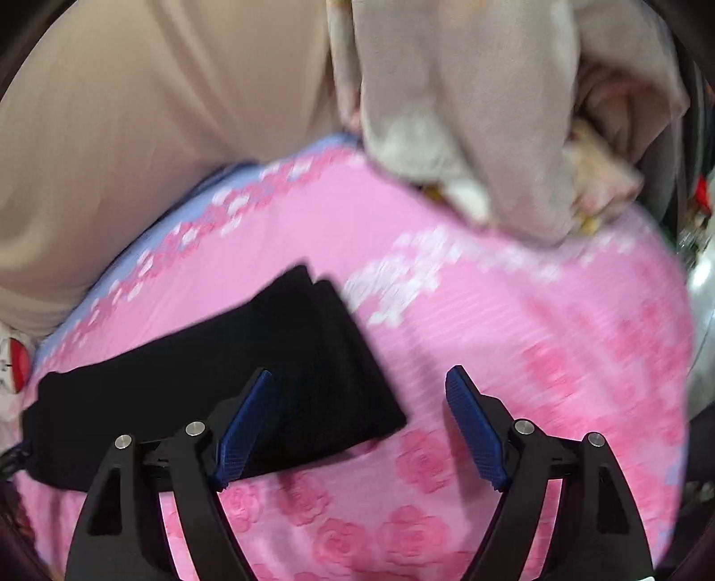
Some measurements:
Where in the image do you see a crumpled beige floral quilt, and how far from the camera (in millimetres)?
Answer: (491, 125), 202 millimetres
